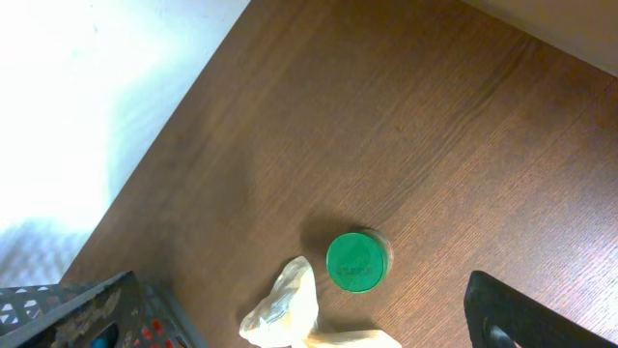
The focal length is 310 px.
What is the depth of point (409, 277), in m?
0.40
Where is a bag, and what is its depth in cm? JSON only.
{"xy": [286, 309], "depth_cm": 39.0}
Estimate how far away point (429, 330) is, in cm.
38.3
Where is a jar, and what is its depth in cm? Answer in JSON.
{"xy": [356, 260], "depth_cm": 34.4}
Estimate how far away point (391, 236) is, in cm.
41.4
